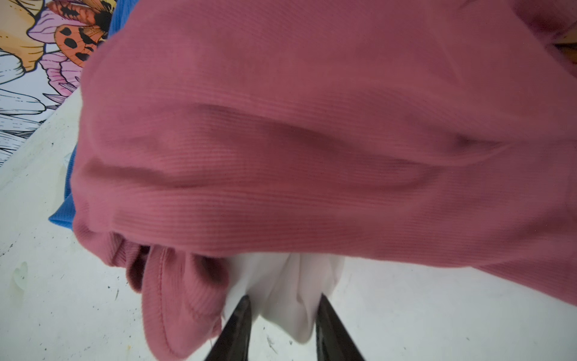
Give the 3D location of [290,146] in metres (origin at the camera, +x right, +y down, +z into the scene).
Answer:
(0.003, -0.015, 0.075)

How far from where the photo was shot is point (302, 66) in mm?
74

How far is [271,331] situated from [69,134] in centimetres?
34.4

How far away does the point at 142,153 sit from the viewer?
2.96 inches

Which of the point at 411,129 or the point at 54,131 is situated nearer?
the point at 411,129

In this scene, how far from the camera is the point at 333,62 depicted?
77 millimetres

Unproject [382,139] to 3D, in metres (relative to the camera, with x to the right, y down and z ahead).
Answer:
(0.040, -0.019, 0.082)

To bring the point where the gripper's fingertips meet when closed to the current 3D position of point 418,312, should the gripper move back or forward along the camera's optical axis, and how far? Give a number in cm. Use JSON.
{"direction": "forward", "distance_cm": 3.5}

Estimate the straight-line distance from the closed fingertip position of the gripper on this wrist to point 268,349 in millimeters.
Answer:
94

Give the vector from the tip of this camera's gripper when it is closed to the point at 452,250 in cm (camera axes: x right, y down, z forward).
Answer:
(9.3, -1.9, 1.6)

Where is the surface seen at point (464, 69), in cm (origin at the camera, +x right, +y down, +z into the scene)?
(8.2, -5.1, 9.2)

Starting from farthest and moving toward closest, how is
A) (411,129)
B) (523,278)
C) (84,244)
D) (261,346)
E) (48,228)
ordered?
(48,228)
(261,346)
(84,244)
(523,278)
(411,129)

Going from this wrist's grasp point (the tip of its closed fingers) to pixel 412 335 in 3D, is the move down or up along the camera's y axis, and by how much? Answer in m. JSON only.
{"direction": "down", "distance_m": 0.038}

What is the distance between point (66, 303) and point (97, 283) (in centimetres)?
6.1

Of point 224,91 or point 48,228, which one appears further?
point 48,228

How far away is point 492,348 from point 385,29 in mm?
172

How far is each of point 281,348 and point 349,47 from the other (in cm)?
18.5

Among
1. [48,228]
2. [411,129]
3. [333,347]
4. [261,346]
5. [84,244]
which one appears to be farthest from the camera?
[48,228]

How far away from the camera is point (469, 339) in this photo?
120mm

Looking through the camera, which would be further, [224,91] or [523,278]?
[523,278]

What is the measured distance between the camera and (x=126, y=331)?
0.208 metres

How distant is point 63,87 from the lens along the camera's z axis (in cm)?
29.3

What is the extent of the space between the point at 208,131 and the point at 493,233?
0.149 meters

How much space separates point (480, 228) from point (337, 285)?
0.291ft

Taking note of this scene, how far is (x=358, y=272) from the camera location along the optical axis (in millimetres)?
142

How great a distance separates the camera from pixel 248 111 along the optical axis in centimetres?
6.9

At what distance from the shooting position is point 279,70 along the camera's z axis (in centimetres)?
7.3
